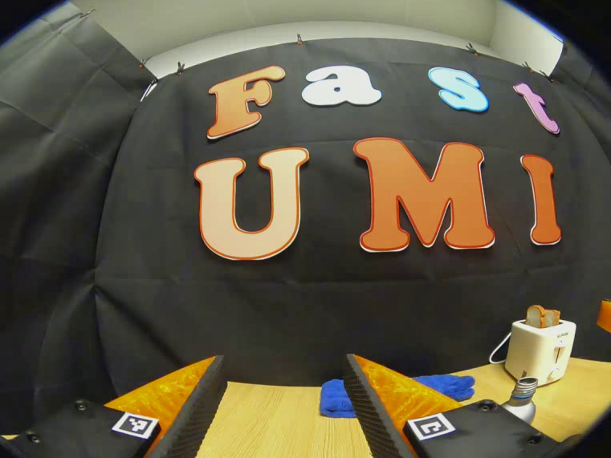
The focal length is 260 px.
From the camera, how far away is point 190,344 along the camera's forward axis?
1.944ft

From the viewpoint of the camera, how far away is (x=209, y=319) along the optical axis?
23.90 inches

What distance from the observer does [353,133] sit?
636 millimetres

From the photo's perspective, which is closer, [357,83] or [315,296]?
[315,296]

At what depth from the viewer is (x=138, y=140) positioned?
675mm

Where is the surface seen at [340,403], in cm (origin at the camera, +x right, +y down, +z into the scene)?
(8.4, 40.6, 41.2)

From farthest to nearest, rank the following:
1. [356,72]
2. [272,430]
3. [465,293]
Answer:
[356,72]
[465,293]
[272,430]

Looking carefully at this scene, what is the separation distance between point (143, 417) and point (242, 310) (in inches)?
23.16

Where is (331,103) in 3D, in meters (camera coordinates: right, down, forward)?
(0.084, -0.421, 0.669)

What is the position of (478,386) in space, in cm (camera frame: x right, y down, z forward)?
(43.3, 40.5, 39.3)

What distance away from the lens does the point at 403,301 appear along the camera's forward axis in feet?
1.833

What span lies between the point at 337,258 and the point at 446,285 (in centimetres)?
28.5

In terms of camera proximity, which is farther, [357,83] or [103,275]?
[357,83]

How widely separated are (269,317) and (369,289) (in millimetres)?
259

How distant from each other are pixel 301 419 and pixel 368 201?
57.5 cm

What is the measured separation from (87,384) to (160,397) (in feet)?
2.442

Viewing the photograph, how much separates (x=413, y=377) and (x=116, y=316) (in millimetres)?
861

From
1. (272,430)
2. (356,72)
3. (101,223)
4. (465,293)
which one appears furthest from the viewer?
(356,72)

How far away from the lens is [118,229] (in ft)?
2.022

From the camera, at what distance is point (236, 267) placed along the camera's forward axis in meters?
0.627

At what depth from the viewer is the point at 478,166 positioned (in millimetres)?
558

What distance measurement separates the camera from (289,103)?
0.699 meters

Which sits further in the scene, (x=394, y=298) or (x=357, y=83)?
(x=357, y=83)
